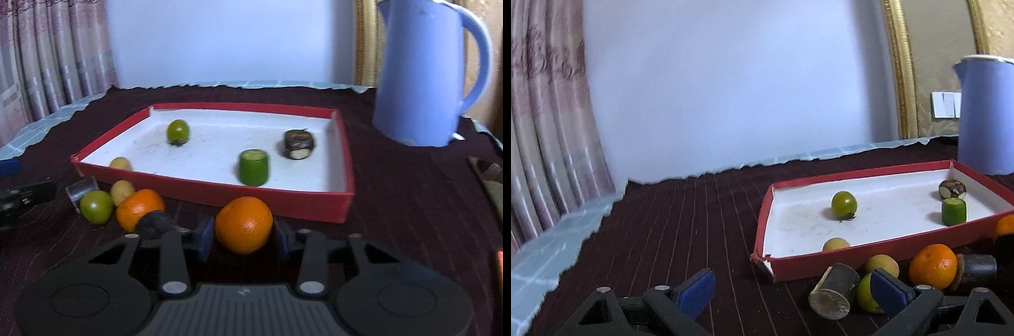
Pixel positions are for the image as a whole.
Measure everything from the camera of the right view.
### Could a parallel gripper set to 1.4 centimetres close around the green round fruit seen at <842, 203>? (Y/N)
N.

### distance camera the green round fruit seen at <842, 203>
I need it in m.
0.33 metres, roughly.

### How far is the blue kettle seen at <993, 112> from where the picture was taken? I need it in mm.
Close to 367 millimetres.

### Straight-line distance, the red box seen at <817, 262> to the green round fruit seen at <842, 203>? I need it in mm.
About 120 millimetres, straight-line.

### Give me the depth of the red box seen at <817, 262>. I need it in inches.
It's roughly 9 inches from the lens.

